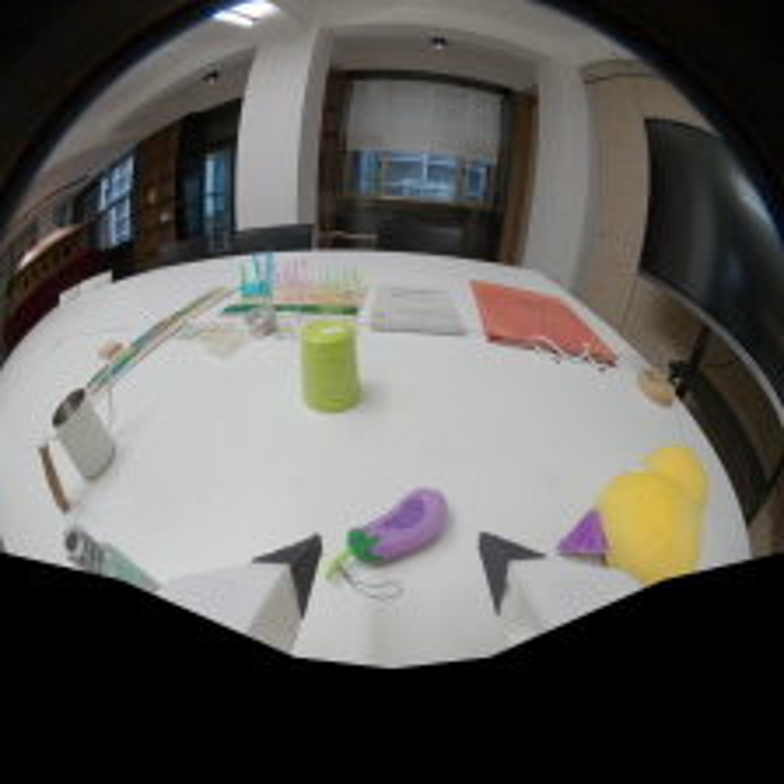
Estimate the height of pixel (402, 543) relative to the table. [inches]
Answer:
1 inch
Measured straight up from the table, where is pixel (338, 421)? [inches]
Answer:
0 inches
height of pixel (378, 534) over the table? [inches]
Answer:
1 inch
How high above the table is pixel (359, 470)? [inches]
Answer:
0 inches
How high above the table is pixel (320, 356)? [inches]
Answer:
3 inches
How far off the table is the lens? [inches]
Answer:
9 inches
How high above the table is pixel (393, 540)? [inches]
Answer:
1 inch
